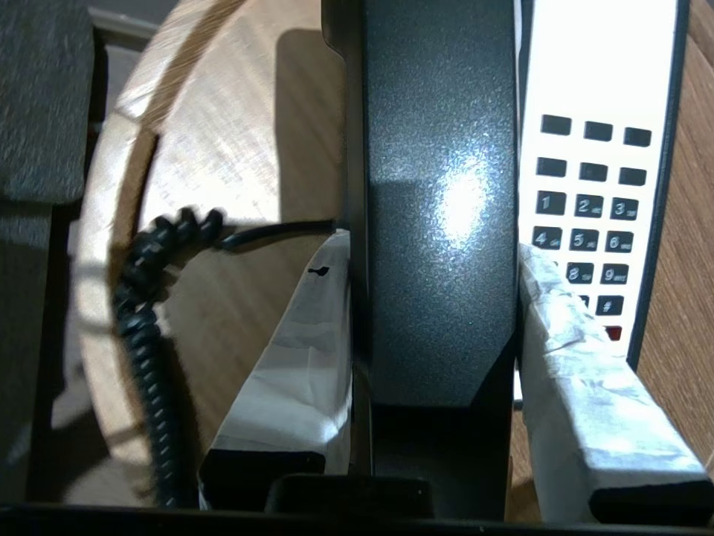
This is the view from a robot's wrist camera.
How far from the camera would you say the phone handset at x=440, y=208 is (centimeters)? 8.8 centimeters
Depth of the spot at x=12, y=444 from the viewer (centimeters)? 57.2 centimeters
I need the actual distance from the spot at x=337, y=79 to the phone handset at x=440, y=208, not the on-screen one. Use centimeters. 14.9 centimeters
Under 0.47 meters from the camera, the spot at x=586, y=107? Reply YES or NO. YES
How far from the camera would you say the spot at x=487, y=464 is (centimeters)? 9.2 centimeters
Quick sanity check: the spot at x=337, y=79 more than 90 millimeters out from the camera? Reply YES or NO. YES
